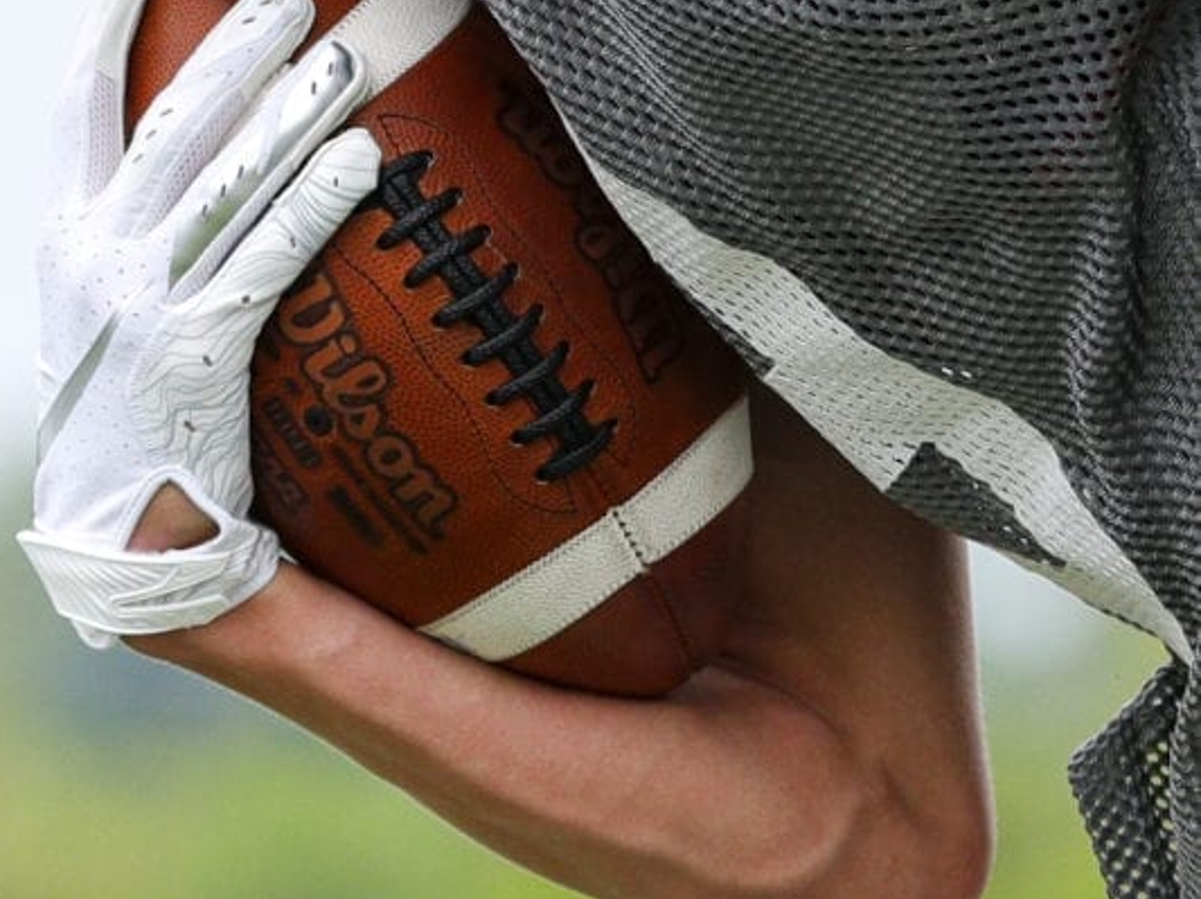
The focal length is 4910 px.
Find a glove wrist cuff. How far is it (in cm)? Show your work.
Pixel: (149, 580)
Edges: (43, 586), (273, 571)
Size in the image = sqrt((273 - 43)^2 + (586 - 571)^2) = 230 px
Actual size ≈ 6.8 cm
Depth = focal length * actual size / size in the image = 4910 * 6.8 / 230 = 145.2 cm
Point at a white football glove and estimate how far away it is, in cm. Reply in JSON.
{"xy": [172, 291], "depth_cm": 143.8}
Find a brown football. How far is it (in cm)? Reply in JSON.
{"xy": [483, 352], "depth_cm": 143.7}
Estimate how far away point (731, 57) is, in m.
1.340
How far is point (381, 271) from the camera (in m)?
1.437
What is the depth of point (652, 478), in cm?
147.1
